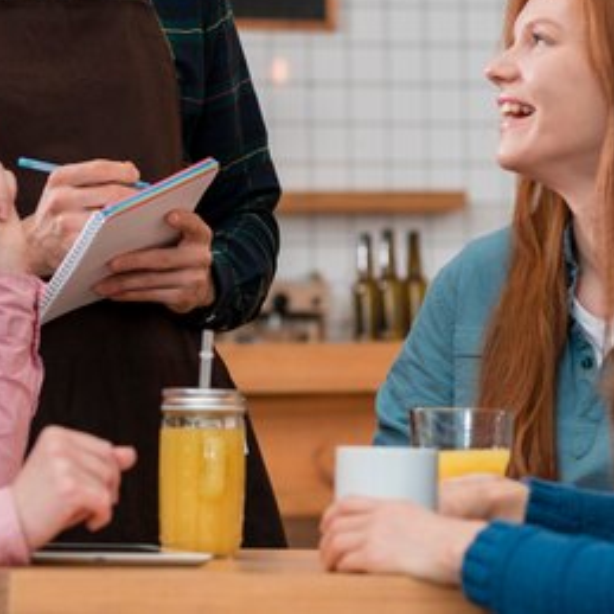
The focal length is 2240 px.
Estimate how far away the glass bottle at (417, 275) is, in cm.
538.7
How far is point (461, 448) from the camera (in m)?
1.88
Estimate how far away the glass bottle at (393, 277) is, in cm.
540.2
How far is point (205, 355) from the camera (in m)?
1.93
